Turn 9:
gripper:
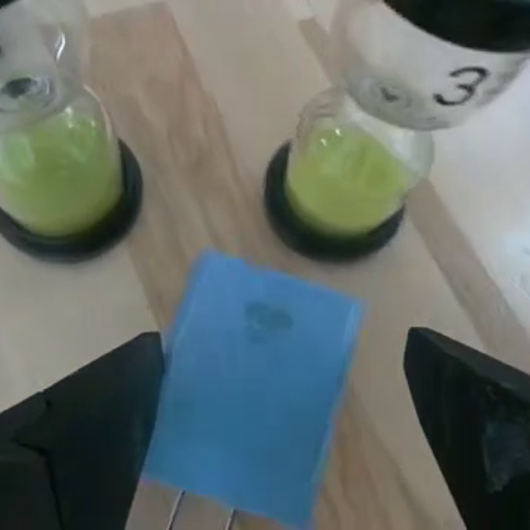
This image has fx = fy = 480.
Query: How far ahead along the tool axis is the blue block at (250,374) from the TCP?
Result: about 7mm
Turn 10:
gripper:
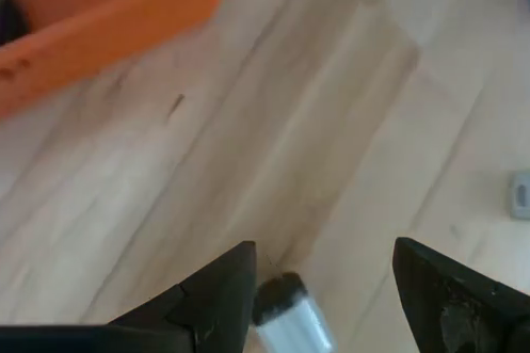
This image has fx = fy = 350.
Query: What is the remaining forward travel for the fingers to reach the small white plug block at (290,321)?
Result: about 21mm
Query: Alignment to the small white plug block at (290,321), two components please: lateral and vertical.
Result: 13mm to the left / 44mm down
